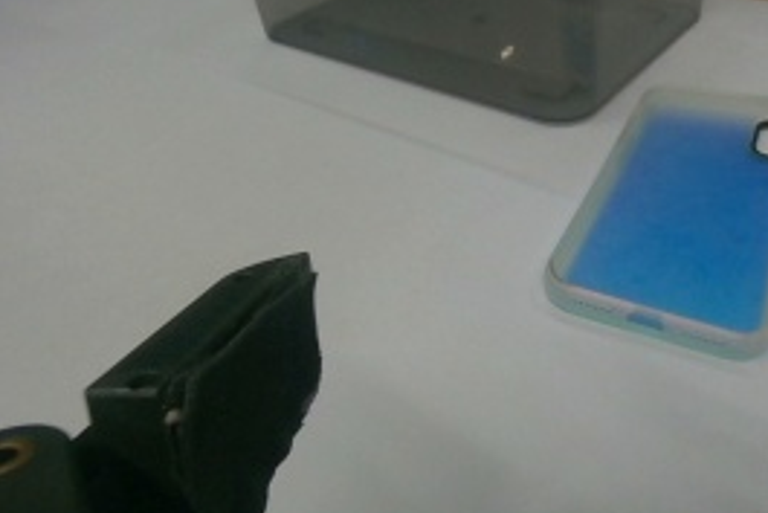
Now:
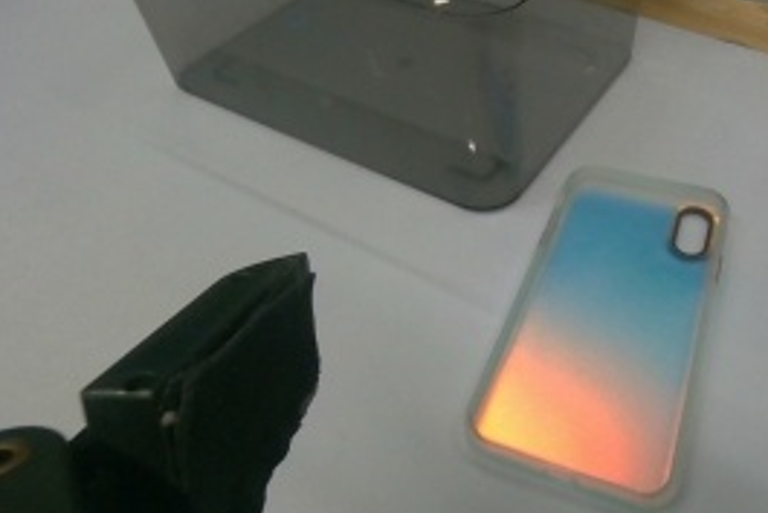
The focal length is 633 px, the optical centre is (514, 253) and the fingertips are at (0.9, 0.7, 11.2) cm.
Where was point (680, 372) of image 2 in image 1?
out of view
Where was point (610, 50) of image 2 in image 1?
[679, 11]
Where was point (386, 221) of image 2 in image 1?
[465, 134]
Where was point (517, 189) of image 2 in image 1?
[592, 107]
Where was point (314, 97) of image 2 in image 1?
[396, 44]
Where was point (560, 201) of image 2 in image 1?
[636, 115]
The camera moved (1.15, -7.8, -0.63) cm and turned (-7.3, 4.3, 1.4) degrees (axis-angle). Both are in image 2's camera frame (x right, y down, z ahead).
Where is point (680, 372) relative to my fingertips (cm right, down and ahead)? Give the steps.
Same point in image 1: out of view, so can't triangulate
Depth ~ 23.7 cm
Right of the camera = (x - centre x) * depth / focal length = (680 - 514) * 23.7 / 633 = 6.2 cm
Down from the camera = (y - centre y) * depth / focal length = (372 - 253) * 23.7 / 633 = 4.5 cm
From the fingertips = (right, down, depth) - fingertips = (6.2, 4.5, 23.7) - (0.9, 0.7, 11.2) = (5.3, 3.8, 12.5) cm
Would closing now pinch that exact spot? no
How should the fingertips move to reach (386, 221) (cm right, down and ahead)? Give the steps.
Same point in image 1: (465, 134)
Lens distortion: small
With the camera's turn undone = (465, 134) rotated by (7.3, -4.3, -1.4) degrees = (410, 48)
Shift in y = 48 - 221 = -173 px
Pixels from centre = 48 - 253 = -205 px
Depth = (focal length * move down - pixels from centre * move ahead) / shift = (633 * (-7.8) - (-205) * (-0.63)) / (-173) = (-4937.4 - 129.15) / (-173) = -5066.55 / (-173) = 29.3 cm
Right of the camera = (x - centre x) * depth / focal length = (386 - 514) * 29.3 / 633 = -5.9 cm
Down from the camera = (y - centre y) * depth / focal length = (221 - 253) * 29.3 / 633 = -1.5 cm
From the fingertips = (right, down, depth) - fingertips = (-5.9, -1.5, 29.3) - (0.9, 0.7, 11.2) = (-6.8, -2.2, 18.1) cm
Would closing now pinch that exact spot? no
